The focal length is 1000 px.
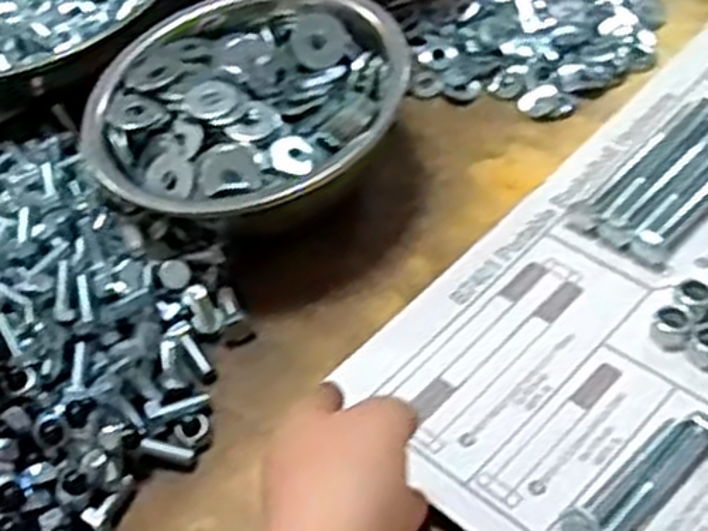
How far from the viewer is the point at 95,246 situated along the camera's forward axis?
510 millimetres

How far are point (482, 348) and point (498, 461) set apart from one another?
0.063 m

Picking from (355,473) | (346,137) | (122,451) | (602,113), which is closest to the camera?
(355,473)

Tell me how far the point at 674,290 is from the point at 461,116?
6.86 inches

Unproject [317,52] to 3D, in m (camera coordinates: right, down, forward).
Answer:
(-0.021, -0.116, 0.550)

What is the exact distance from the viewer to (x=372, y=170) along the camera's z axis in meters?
0.575

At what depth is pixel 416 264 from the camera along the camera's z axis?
1.730 feet

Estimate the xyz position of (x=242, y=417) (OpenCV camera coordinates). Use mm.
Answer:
(-54, 74, 478)

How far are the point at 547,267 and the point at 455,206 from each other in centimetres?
6.6

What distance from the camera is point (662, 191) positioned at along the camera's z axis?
0.523 metres

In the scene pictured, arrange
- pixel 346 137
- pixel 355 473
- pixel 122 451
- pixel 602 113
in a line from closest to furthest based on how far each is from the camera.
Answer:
pixel 355 473, pixel 122 451, pixel 346 137, pixel 602 113

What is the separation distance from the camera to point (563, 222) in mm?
527

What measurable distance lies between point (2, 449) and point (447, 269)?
0.768 ft

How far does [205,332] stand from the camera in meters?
0.508

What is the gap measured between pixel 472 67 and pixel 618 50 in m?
0.085

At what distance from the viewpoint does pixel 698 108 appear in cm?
56.2

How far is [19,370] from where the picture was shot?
1.483 feet

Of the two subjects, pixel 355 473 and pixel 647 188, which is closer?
pixel 355 473

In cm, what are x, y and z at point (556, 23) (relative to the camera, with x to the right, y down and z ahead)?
(12.2, -14.8, 63.0)

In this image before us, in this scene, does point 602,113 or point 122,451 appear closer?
point 122,451

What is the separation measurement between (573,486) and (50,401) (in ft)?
0.791

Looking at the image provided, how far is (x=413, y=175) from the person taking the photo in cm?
56.8
